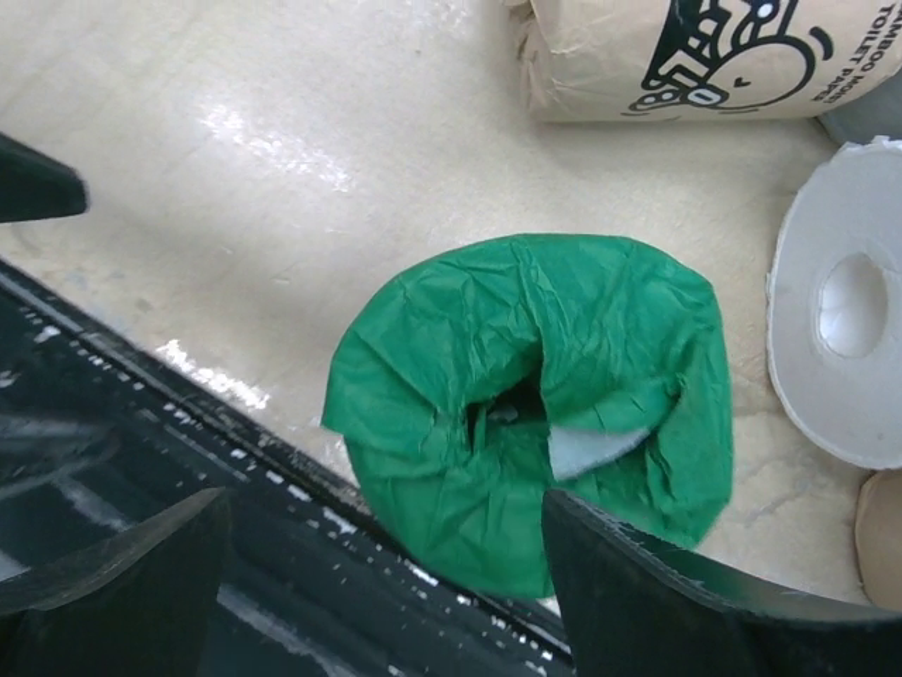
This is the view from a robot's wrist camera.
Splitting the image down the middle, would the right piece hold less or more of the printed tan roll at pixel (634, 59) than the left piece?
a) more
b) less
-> a) more
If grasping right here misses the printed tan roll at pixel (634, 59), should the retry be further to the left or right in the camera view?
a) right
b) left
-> a) right
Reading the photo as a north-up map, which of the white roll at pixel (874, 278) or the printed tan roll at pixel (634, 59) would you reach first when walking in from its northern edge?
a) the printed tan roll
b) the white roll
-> a) the printed tan roll
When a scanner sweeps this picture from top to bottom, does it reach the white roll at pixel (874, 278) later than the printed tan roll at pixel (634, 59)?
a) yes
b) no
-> a) yes
